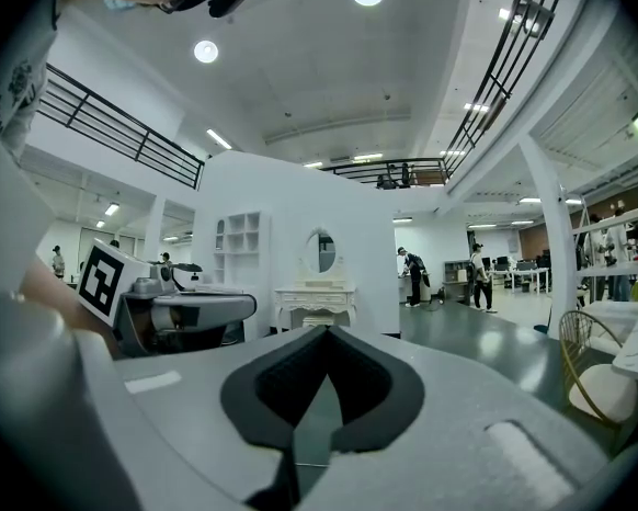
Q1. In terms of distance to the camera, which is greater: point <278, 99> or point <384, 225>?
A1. point <278, 99>

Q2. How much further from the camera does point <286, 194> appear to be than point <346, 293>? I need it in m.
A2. 0.74 m

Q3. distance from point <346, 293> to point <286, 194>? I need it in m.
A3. 1.75 m

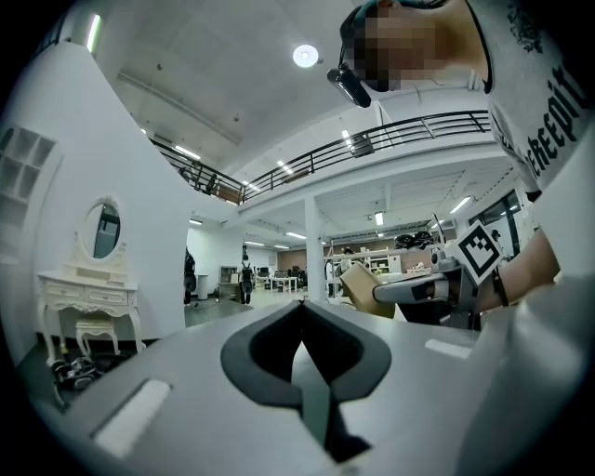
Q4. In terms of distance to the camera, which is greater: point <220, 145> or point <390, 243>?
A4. point <390, 243>

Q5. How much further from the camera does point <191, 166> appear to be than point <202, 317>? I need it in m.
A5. 0.71 m

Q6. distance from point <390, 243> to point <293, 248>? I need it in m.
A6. 4.64 m

